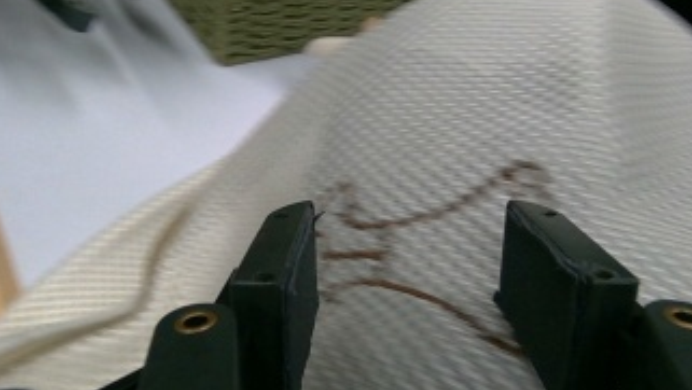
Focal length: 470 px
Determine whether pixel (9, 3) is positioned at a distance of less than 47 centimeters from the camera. Yes
